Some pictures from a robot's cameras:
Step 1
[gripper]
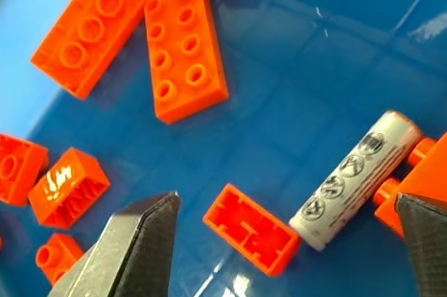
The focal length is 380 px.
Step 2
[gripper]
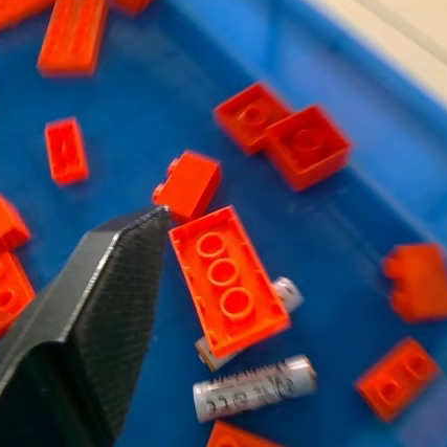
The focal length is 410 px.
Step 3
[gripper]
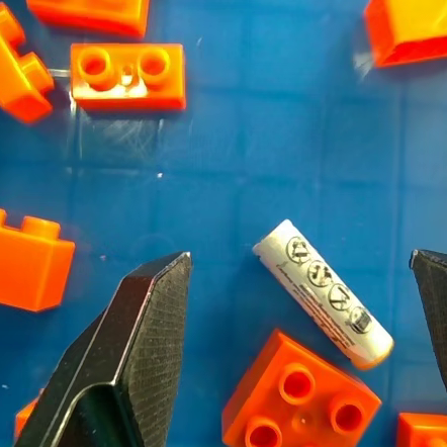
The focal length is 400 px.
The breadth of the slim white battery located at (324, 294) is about 0.6 inches.
